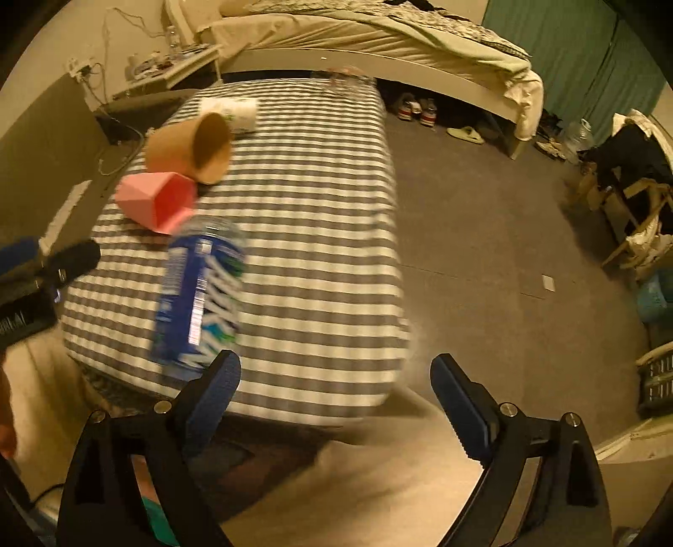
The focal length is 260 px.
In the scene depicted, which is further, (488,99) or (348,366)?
(488,99)

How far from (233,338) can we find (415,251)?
794mm

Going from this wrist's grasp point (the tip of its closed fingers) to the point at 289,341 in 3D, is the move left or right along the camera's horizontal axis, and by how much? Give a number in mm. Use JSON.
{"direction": "left", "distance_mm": 38}

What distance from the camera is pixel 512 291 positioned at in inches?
32.41

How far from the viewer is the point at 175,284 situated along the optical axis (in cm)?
14.7

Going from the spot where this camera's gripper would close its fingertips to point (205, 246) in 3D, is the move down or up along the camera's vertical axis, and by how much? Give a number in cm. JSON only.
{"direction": "up", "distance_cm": 6.1}

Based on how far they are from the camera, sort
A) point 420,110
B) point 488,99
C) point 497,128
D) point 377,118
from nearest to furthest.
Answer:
point 377,118 < point 488,99 < point 420,110 < point 497,128

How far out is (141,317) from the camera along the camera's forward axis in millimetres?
198

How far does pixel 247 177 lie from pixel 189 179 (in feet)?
0.241

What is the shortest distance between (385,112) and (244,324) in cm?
154.3

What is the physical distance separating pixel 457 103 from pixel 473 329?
1411mm

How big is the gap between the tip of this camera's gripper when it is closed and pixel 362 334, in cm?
8.2

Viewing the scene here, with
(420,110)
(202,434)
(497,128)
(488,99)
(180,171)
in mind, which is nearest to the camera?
(202,434)

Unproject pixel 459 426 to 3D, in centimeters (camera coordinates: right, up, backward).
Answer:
(4.5, -5.3, -7.6)

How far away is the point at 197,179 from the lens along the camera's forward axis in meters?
0.236

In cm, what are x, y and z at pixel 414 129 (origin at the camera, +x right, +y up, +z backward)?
(43.7, 85.2, -121.8)

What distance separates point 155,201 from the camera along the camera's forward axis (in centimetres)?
19.8

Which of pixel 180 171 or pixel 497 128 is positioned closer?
pixel 180 171

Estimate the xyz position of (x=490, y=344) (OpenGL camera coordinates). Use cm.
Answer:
(51.4, -20.7, -73.5)

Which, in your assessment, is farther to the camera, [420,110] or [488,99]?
[420,110]

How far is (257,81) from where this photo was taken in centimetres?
40.8

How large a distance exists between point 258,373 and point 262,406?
27mm

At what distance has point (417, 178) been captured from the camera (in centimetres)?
103.5

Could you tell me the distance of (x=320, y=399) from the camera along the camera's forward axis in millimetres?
184

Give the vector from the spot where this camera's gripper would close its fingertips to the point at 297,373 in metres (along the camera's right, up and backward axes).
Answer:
(-0.031, -0.035, -0.062)

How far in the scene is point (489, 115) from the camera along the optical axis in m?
1.336

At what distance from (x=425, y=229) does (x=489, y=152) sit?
0.883 meters
